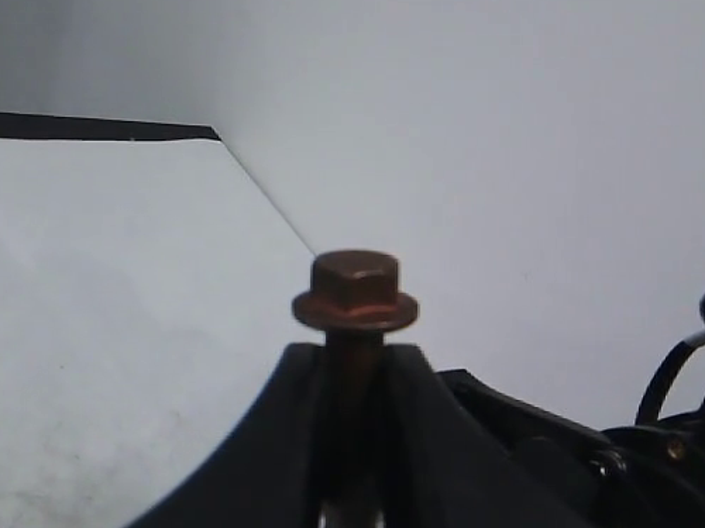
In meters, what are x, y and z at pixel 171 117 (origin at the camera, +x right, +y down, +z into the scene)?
(-0.241, -0.195, 0.912)

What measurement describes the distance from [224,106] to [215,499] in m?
0.838

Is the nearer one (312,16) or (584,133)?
(584,133)

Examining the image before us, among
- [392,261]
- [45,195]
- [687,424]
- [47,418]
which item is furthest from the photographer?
[45,195]

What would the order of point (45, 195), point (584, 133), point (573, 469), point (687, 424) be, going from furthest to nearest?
point (584, 133) > point (45, 195) > point (687, 424) > point (573, 469)

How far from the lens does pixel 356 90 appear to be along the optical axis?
30.59 inches

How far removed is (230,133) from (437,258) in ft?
1.025

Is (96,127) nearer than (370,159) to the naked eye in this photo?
Yes

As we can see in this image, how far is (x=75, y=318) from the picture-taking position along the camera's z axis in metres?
0.523

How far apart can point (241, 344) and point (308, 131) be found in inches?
11.61

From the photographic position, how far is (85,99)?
0.977 m

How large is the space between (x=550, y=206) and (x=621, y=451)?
1.768 feet

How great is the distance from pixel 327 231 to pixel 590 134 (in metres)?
0.320

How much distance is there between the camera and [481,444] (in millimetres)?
86

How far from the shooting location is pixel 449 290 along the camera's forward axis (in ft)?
2.550

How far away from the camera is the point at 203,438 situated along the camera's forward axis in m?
0.538

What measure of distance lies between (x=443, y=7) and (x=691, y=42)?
0.238m

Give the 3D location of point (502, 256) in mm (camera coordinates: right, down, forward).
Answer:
(158, -8, 737)

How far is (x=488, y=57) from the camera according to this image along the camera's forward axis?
696 mm

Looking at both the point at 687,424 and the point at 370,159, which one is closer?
the point at 687,424

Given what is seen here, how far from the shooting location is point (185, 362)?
0.576 meters

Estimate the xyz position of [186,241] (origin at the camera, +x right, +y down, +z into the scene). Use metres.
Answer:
(-0.163, -0.022, 0.684)

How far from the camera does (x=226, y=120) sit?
87.1cm
